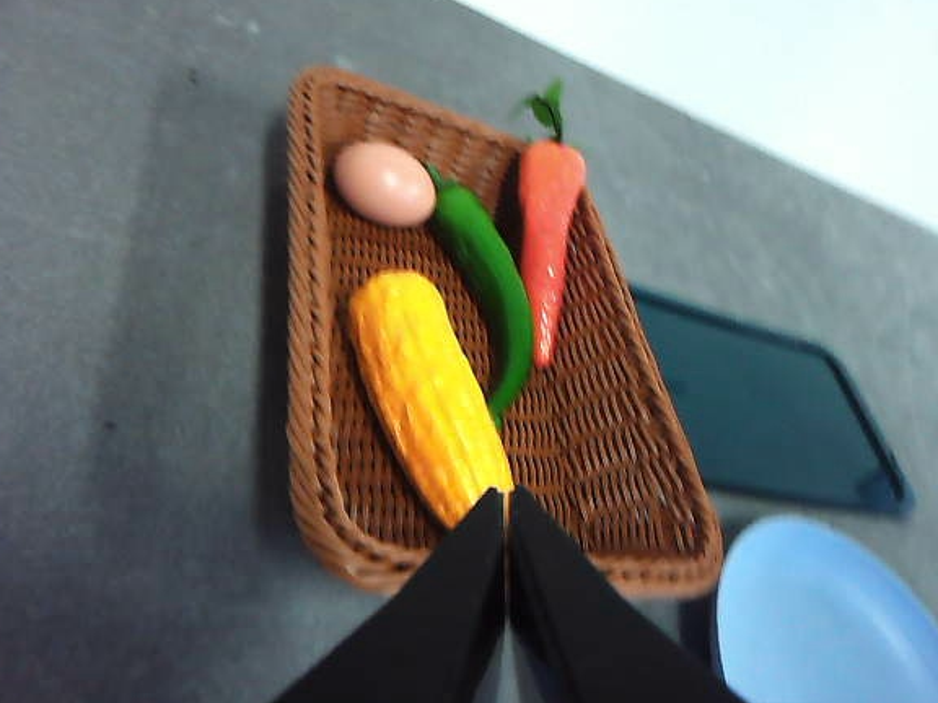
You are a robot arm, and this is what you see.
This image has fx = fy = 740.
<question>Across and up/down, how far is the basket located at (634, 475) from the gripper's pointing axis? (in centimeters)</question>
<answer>right by 6.2 and down by 12.7</answer>
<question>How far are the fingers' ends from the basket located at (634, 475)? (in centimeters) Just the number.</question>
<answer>25.7</answer>
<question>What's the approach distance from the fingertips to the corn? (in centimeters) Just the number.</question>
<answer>17.5</answer>
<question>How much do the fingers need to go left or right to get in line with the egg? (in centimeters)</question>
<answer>left by 6.8</answer>
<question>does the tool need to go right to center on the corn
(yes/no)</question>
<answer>No</answer>
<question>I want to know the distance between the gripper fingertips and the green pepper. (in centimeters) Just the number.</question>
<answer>29.9</answer>
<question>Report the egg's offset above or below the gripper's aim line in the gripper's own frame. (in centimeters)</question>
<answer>up by 0.4</answer>
